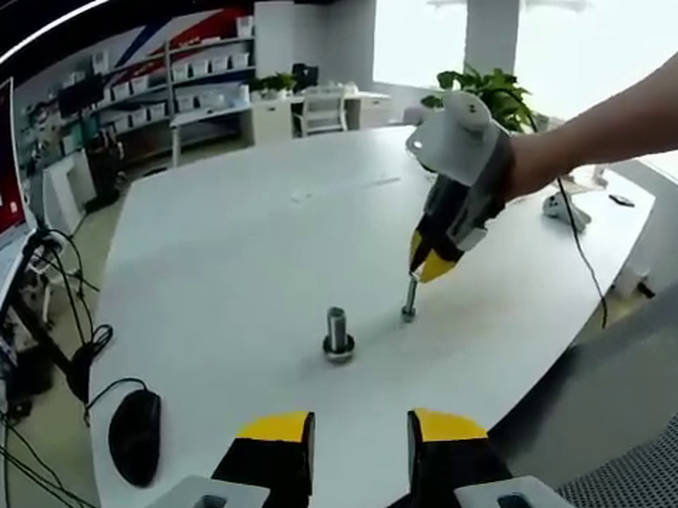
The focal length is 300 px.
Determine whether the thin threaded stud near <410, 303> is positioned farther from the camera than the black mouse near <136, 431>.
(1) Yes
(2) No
1
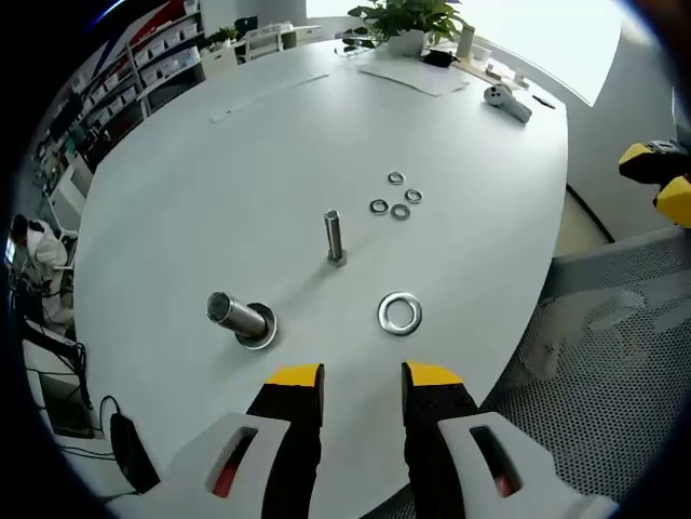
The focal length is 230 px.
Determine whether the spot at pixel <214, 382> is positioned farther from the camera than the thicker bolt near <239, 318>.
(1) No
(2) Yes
2
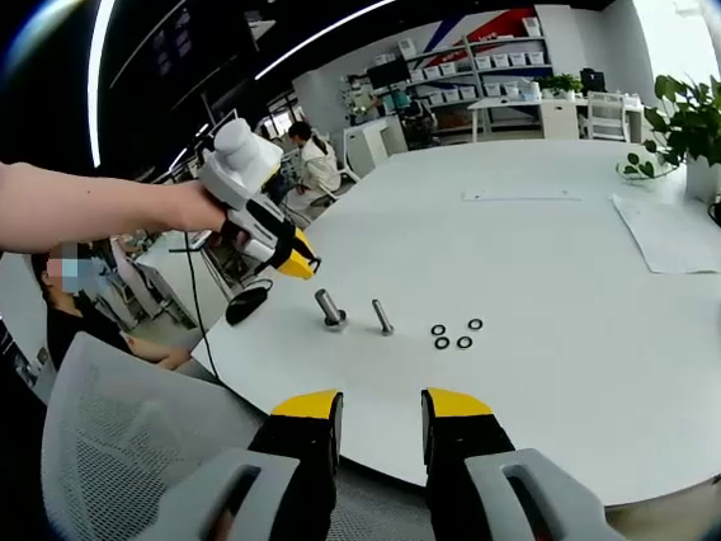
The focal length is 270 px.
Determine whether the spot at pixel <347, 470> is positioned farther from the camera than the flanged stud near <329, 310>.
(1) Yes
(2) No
2
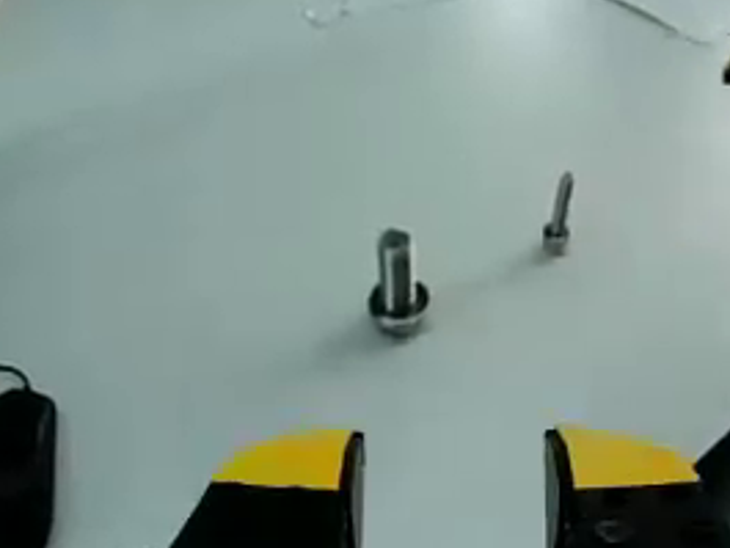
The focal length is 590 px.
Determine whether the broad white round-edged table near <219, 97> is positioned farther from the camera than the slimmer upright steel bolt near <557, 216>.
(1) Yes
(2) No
1
